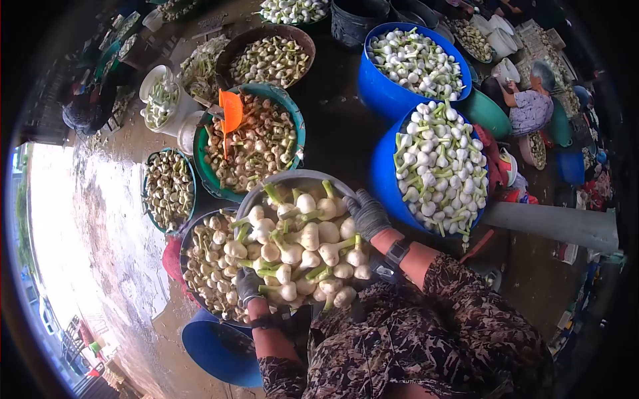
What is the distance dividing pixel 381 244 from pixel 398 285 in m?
0.251

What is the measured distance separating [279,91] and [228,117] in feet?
0.831

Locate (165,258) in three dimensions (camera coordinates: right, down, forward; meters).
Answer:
(-1.050, 0.373, 1.052)

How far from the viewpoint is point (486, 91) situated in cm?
91.8

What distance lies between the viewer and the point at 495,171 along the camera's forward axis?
762 mm

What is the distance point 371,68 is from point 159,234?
1798mm

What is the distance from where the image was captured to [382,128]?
3.567 feet

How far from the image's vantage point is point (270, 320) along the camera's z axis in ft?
1.301

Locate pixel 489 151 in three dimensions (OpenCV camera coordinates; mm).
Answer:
(919, -287, 809)

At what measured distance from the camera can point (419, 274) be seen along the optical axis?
1.114ft

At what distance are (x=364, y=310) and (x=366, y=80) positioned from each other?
1021 millimetres

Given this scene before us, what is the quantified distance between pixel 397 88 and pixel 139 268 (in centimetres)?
241.5

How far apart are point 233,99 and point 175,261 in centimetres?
102.9

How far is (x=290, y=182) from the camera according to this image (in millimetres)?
500

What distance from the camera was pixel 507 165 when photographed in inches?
31.49

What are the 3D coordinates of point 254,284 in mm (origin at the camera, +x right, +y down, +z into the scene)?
(-161, 197, 449)

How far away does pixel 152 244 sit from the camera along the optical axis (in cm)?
124.5

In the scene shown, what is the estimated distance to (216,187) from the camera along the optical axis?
814mm
